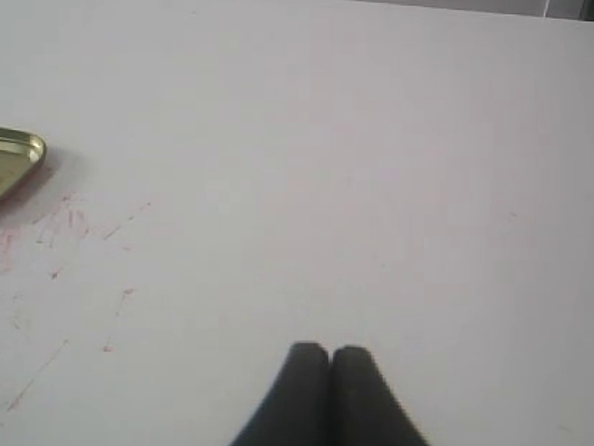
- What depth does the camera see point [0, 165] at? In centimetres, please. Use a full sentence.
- The camera is separated from point [0, 165] by 43.3 centimetres.
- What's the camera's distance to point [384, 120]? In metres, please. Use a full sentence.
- The depth of point [384, 120] is 0.499 metres.
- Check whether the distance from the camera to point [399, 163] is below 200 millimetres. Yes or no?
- no
